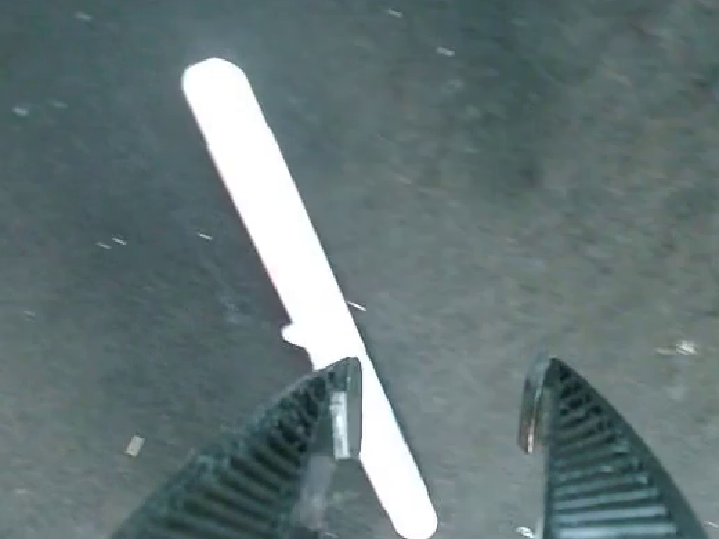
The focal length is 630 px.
the spot at pixel (491, 442) observed depth ... 18.7 centimeters.
the pen at (292, 254) observed depth ... 16.8 centimeters.
the spot at pixel (321, 340) observed depth ... 17.8 centimeters.
the spot at pixel (549, 289) observed depth ... 16.7 centimeters.
the spot at pixel (257, 194) observed depth ... 16.2 centimeters.
the spot at pixel (499, 194) observed depth ... 15.7 centimeters.
the spot at pixel (111, 221) observed depth ... 16.8 centimeters.
